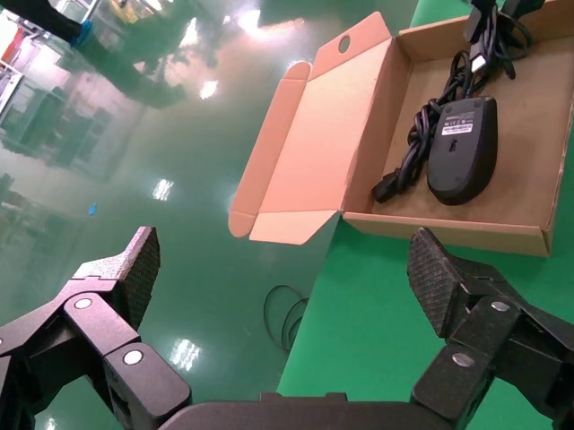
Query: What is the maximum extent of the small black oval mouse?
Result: I make the small black oval mouse about 10.0 cm.
